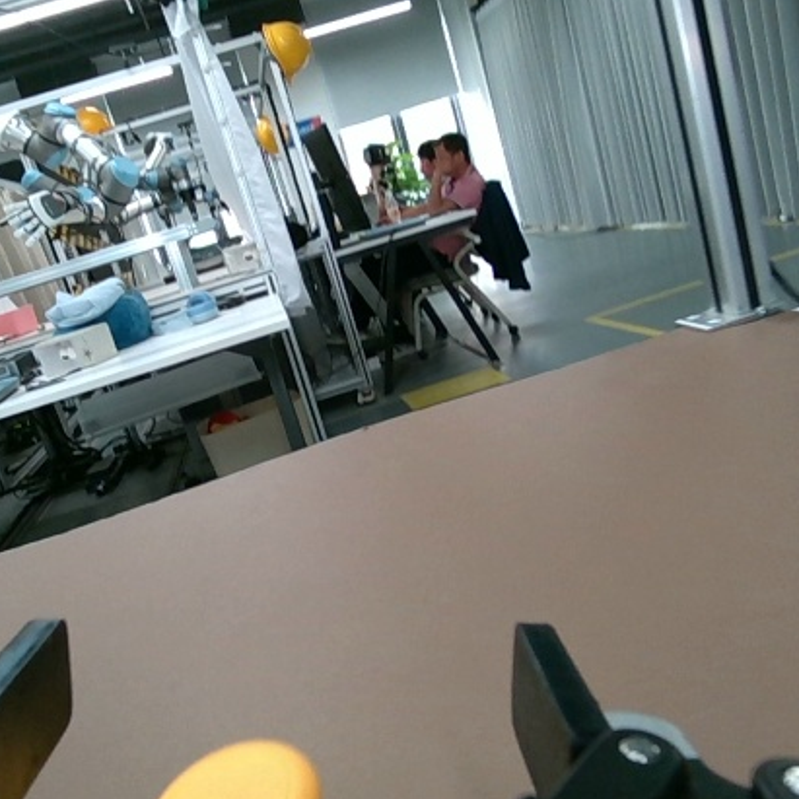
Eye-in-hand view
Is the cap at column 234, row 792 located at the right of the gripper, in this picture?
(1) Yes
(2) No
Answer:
(2)
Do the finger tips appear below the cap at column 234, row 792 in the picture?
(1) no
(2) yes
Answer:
(1)
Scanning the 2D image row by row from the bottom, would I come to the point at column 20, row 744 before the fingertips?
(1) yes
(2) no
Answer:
(1)
